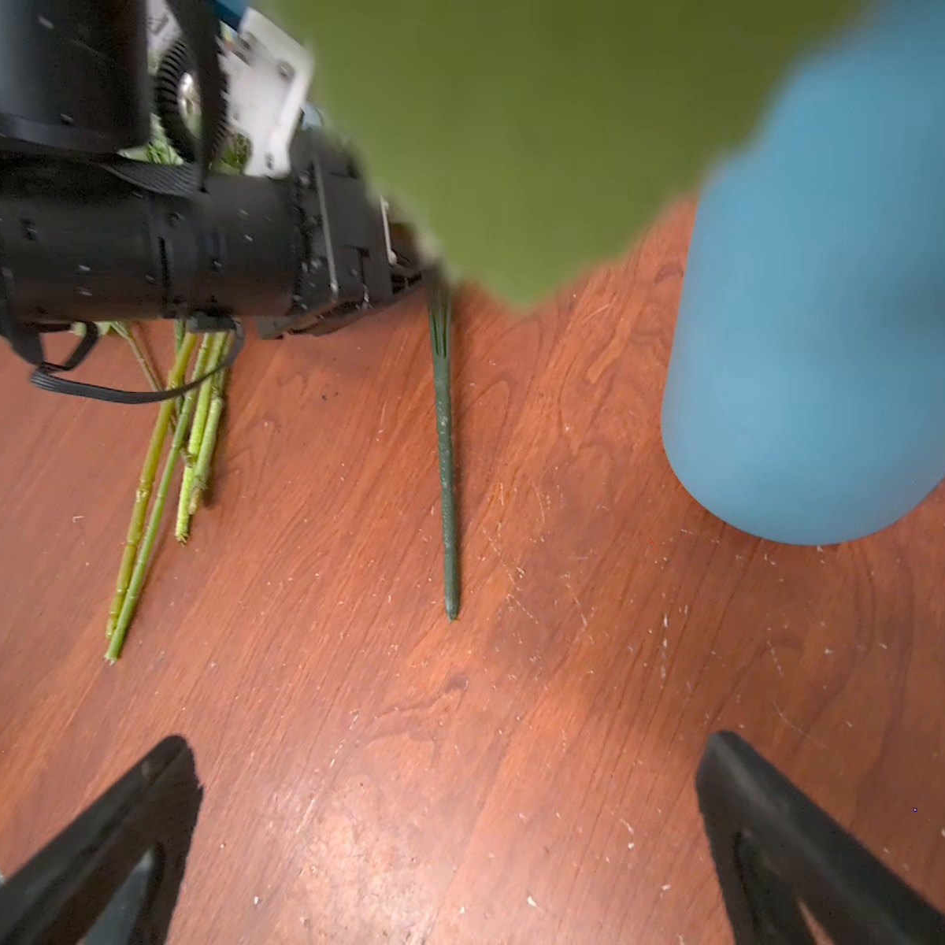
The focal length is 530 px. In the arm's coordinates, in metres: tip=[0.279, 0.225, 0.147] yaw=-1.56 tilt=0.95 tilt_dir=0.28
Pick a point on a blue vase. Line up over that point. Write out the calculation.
Blue vase: at (906, 286)
Where the gripper would land: (561, 740)
Offset right in the image ≈ 0.092 m
Offset up in the image ≈ 0.073 m
Image right, in the arm's axes = (cos(yaw), sin(yaw)) = (cos(-1.56), sin(-1.56)) = (0.011, -1.000)
Image up, in the arm's axes = (-sin(yaw), cos(yaw)) = (1.000, 0.011)
Move = offset right * image right + offset up * image up = 0.092 * (0.011, -1.000) + 0.073 * (1.000, 0.011) = (0.074, -0.091) m
Target = tip + move = (0.279, 0.225) + (0.074, -0.091) = (0.353, 0.134) m
Length of the move = sqrt(0.074^2 + (-0.091)^2) = 0.117 m
Lined up before the move (within 0.02 m)? 0.117 >= 0.02, so no
